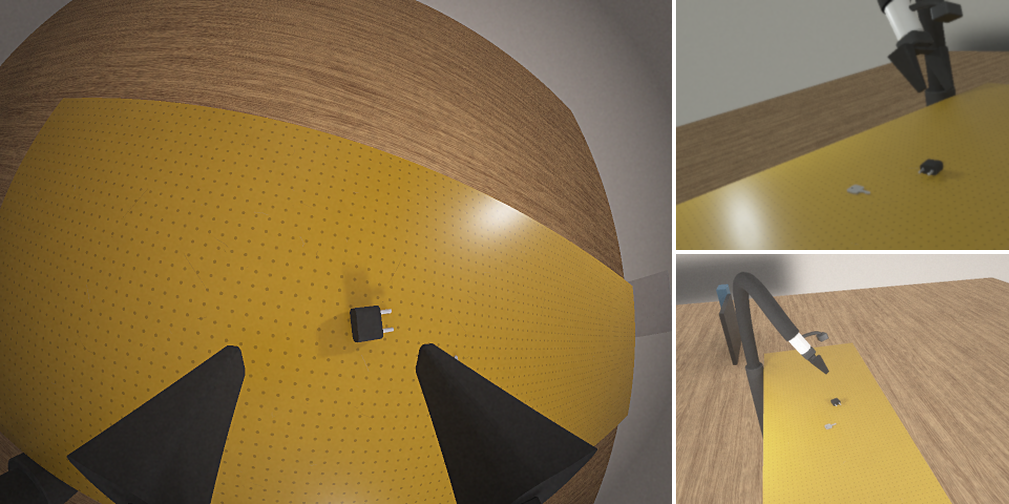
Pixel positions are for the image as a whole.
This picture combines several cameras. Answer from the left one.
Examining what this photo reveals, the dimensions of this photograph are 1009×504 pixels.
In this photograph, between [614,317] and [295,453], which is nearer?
[295,453]

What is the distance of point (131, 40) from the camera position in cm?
115.5

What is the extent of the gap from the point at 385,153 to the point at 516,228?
255 millimetres

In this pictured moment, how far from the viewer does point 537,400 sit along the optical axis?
299 mm

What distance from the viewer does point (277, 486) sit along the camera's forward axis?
19.0 centimetres

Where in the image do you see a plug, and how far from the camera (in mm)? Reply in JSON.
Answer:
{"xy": [367, 323], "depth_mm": 244}

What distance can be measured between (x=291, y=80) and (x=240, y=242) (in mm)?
1518

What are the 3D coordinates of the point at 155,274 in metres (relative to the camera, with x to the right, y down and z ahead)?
(-0.177, 0.022, 0.219)

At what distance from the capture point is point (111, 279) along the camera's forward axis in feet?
0.662

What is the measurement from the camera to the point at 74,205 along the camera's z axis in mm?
203

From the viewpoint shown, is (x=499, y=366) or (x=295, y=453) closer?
(x=295, y=453)

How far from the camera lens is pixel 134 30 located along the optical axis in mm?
1189

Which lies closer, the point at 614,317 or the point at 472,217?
the point at 472,217

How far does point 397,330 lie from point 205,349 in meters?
0.194

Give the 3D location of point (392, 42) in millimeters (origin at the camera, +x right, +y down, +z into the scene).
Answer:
(501, -1869, 1820)

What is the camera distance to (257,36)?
4.681 feet

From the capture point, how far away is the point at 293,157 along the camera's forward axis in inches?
11.55

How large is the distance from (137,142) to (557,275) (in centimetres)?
71.0
